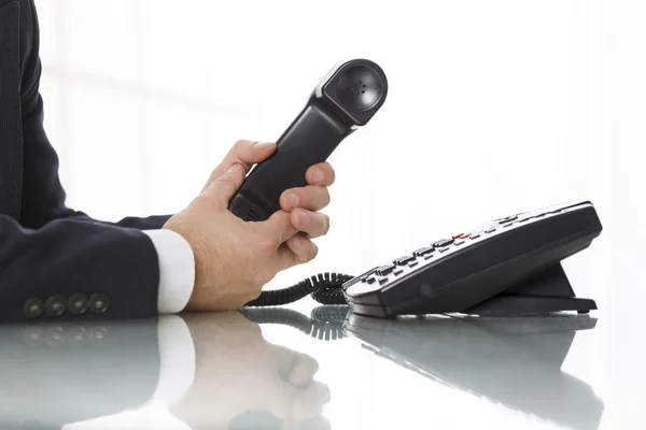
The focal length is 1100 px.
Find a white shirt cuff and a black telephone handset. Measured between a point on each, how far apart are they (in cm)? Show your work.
White shirt cuff: pixel (173, 270), depth ≈ 88.2 cm
Black telephone handset: pixel (313, 134), depth ≈ 95.0 cm
Gap across the image ≈ 15.9 cm
Depth gap = 95.0 - 88.2 = 6.8 cm
Total distance = sqrt(gap across the image^2 + depth gap^2) = sqrt(15.9^2 + 6.8^2) = 17.3 cm
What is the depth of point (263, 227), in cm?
95.0
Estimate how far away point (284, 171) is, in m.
0.965
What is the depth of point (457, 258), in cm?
80.9
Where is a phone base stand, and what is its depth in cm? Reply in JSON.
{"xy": [536, 297], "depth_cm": 86.7}
